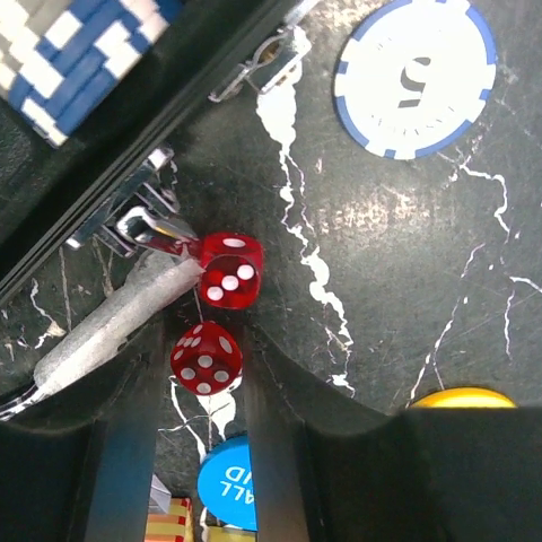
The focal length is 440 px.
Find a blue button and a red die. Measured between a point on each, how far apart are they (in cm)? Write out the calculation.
Blue button: at (225, 488), depth ≈ 17.8 cm
Red die: at (204, 356), depth ≈ 14.0 cm
Gap across the image ≈ 6.1 cm
Depth gap = 17.8 - 14.0 = 3.8 cm
Distance = sqrt(gap across the image^2 + depth gap^2) = sqrt(6.1^2 + 3.8^2) = 7.2 cm
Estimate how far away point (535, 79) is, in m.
0.114
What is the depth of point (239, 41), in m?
0.082
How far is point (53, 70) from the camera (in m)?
0.077
